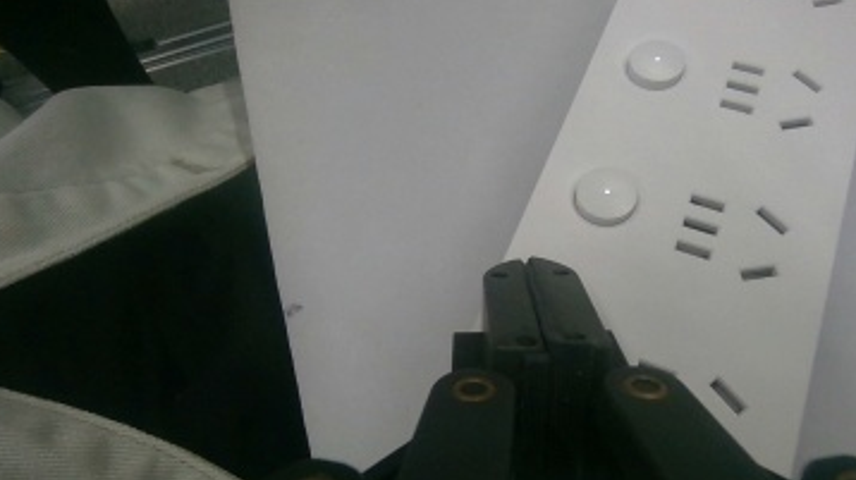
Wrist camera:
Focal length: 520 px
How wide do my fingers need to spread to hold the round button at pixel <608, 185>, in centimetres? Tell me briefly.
Edge to edge, the round button at pixel <608, 185> spans 1.4cm.
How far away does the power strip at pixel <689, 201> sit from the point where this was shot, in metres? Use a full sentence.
The power strip at pixel <689, 201> is at a depth of 0.121m.
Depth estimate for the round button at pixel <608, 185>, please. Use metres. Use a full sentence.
The camera is separated from the round button at pixel <608, 185> by 0.123m.
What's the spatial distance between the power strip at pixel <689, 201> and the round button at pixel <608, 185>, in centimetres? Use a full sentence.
The 3D distance between the power strip at pixel <689, 201> and the round button at pixel <608, 185> comes to 1.9cm.
